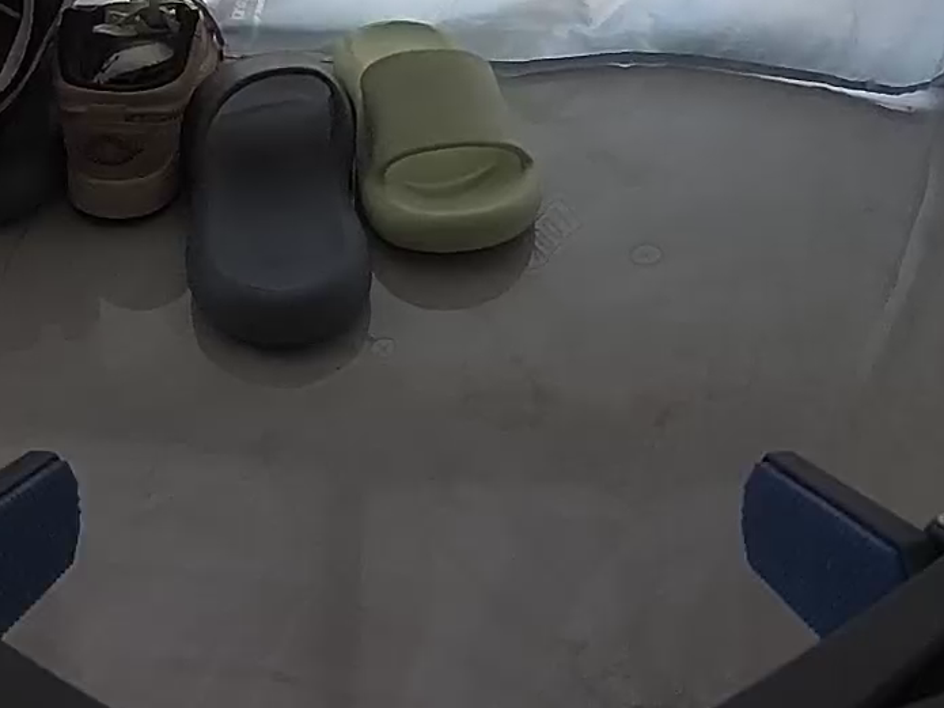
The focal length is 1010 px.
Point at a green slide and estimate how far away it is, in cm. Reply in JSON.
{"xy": [447, 174], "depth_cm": 60.5}
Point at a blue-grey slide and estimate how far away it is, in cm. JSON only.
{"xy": [273, 223], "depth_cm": 56.4}
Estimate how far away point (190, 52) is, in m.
0.610
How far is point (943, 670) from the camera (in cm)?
6.9
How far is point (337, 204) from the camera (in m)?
0.584
